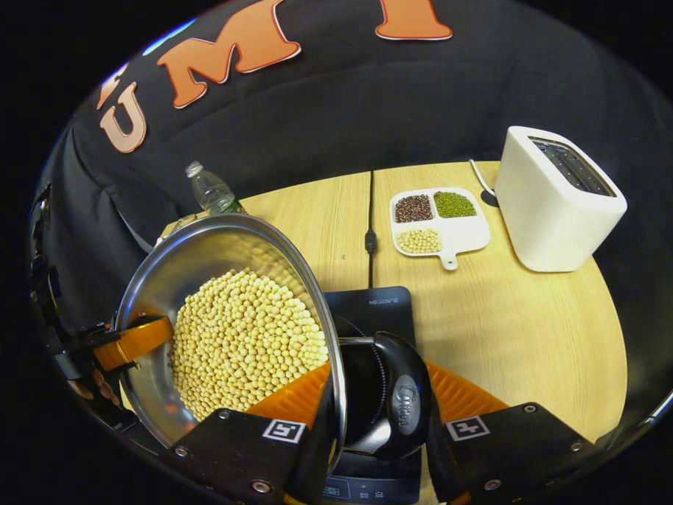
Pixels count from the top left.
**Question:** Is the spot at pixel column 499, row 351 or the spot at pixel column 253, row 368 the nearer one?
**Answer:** The spot at pixel column 253, row 368

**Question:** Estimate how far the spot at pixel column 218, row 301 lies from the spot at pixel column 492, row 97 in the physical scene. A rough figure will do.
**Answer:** About 24 inches

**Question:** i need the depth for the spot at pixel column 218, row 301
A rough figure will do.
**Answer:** About 7 inches

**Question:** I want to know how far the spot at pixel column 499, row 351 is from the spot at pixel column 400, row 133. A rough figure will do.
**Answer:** About 20 inches

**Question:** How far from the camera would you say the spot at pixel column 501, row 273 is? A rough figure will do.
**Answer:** About 10 inches

